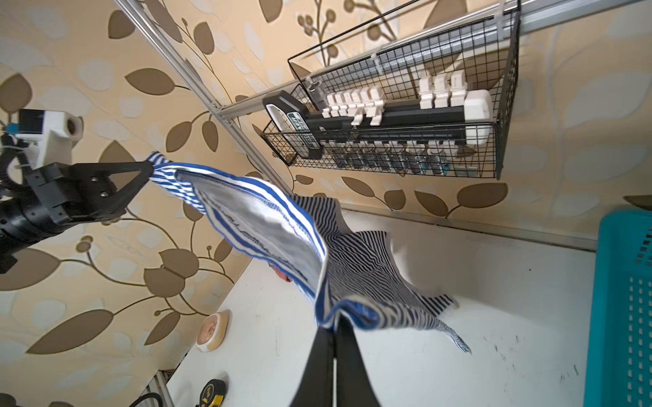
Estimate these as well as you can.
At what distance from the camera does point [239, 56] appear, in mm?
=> 575 mm
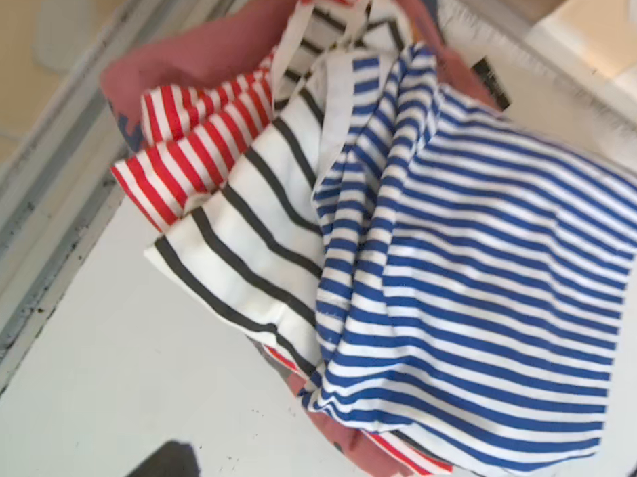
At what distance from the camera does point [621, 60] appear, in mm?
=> 320 mm
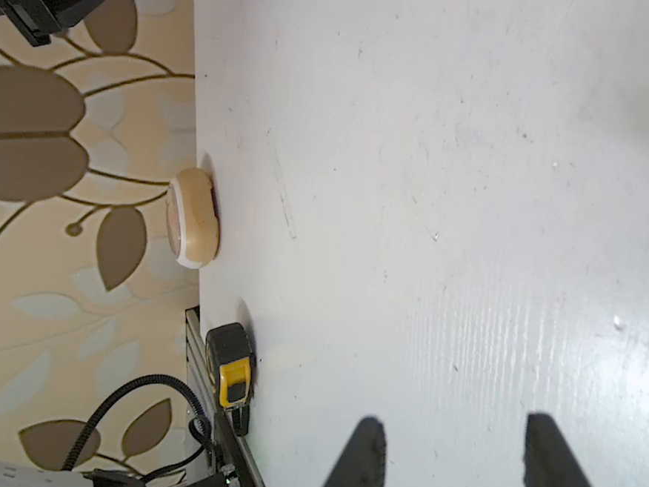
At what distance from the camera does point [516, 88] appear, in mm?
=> 154 mm
